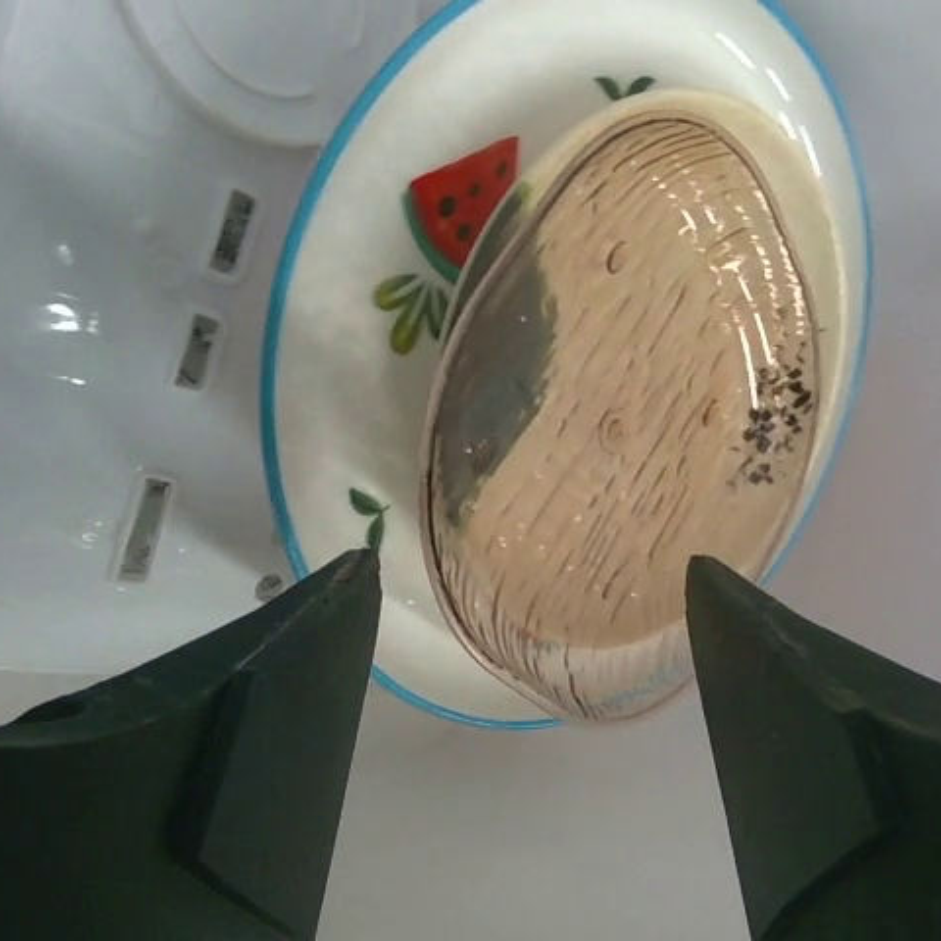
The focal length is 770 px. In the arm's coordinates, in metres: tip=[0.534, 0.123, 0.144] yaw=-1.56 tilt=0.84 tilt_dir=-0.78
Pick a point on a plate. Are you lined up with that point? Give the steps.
Plate: at (498, 77)
Spot straight below the gripper: (424, 510)
Gap right in the picture ≈ 0.022 m
Gap up in the picture ≈ 0.093 m
Picture right, in the arm's axes = (cos(yaw), sin(yaw)) = (cos(-1.56), sin(-1.56)) = (0.011, -1.000)
Picture up, in the arm's axes = (-sin(yaw), cos(yaw)) = (1.000, 0.011)
Move = gap right × picture right + gap up × picture up = 0.022 × (0.011, -1.000) + 0.093 × (1.000, 0.011) = (0.093, -0.021) m
Goal = tip + move = (0.534, 0.123) + (0.093, -0.021) = (0.627, 0.102) m
Distance to move = √(0.093² + (-0.021)²) = 0.095 m
Lined up (within 0.02 m)? 0.095 ≥ 0.02, so no
